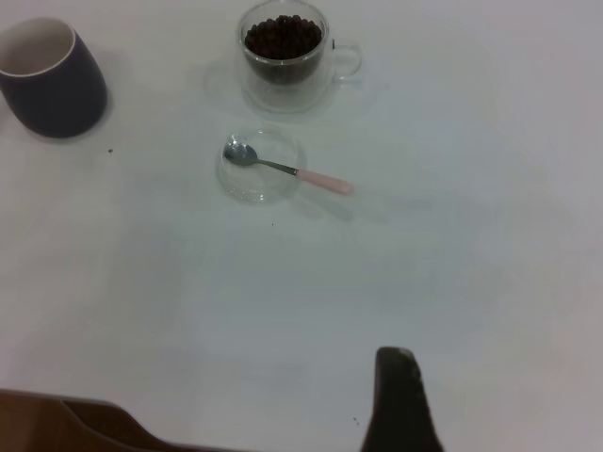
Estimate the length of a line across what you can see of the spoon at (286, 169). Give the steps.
Physical size ~ 13.3 cm
Endpoints: (223, 148), (351, 191)
Size in pixels = sqrt((351 - 223)**2 + (191 - 148)**2) = 135 px
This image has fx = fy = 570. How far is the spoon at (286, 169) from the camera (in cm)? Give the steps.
Distance from the camera = focal length * physical size / size in pixels = 570 * 13.3 / 135 = 56.2 cm
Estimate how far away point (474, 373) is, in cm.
45.7
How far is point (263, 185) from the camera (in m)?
0.547
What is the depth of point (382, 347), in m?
0.469
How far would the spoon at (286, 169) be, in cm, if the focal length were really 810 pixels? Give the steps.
Distance from the camera = focal length * physical size / size in pixels = 810 * 13.3 / 135 = 79.8 cm
